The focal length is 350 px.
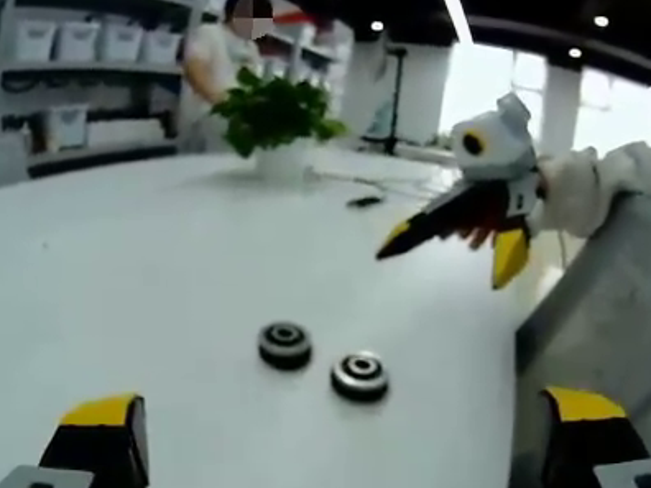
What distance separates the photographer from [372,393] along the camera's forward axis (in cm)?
22.8

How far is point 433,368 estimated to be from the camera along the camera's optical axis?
27.2 centimetres

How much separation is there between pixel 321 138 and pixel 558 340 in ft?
2.47

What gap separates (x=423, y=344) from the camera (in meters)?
0.31

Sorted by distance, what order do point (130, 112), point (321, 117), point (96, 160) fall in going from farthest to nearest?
point (130, 112)
point (96, 160)
point (321, 117)

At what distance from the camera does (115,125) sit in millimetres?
2081

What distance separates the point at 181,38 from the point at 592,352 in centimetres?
276.1

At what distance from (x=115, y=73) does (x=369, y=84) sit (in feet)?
11.93

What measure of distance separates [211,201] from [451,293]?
19.70 inches

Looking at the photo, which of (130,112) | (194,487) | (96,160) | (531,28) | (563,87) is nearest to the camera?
(194,487)

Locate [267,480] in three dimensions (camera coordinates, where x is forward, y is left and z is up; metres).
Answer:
(0.163, 0.034, -0.134)

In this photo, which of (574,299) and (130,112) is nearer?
(574,299)

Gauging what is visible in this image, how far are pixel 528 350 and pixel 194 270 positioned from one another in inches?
15.55

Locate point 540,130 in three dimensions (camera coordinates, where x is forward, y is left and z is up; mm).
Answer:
(4103, -3036, 1602)

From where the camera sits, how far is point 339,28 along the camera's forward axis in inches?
161.98

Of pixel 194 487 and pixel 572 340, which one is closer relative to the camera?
pixel 194 487

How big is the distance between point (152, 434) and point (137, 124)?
265.7 centimetres

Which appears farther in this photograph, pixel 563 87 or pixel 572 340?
pixel 563 87

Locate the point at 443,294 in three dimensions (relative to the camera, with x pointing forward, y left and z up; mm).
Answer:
(405, -142, -62)

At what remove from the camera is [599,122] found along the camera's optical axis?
3668mm

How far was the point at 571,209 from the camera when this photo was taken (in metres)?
0.30

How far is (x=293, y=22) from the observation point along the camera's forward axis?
129.57 inches

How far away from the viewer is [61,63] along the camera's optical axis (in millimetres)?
1392
